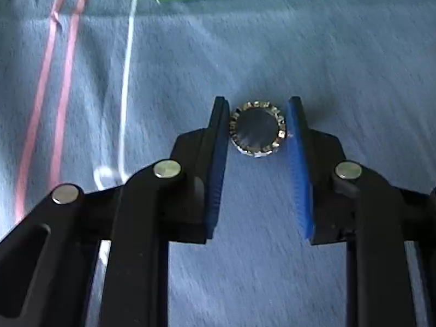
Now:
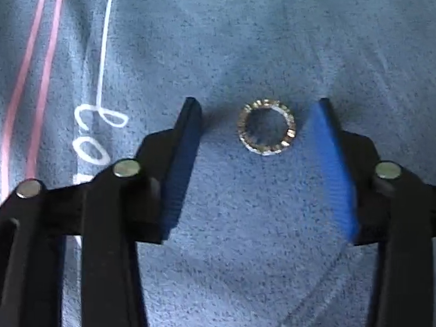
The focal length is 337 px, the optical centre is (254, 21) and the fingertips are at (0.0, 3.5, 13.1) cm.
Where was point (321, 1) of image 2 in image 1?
[363, 59]
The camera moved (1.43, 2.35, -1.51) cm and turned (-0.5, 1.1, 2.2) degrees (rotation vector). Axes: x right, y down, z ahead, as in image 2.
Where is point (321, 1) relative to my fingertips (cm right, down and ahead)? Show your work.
Same point in image 1: (363, 59)
Lens distortion: small
Without the rotation = (363, 59) rotated by (0.5, -1.1, -2.2) degrees = (357, 52)
Disparity in y = 52 − 1 = 51 px
Pixels from centre = 52 − 21 = 31 px
Depth = (focal length × move down − pixels from centre × move ahead) / disparity = (337 × 2.35 − 31 × (-1.51)) / 51 = (791.95 − (-46.81)) / 51 = 838.76 / 51 = 16.4 cm
Right of the camera = (x − centre x) × depth / focal length = (321 − 254) × 16.4 / 337 = 3.3 cm
Down from the camera = (y − centre y) × depth / focal length = (1 − 21) × 16.4 / 337 = -1.0 cm
Offset = (right, down, depth) − fingertips = (3.3, -1.0, 16.4) − (0.0, 3.5, 13.1) = (3.3, -4.5, 3.3) cm
Would closing now pinch that exact spot? no
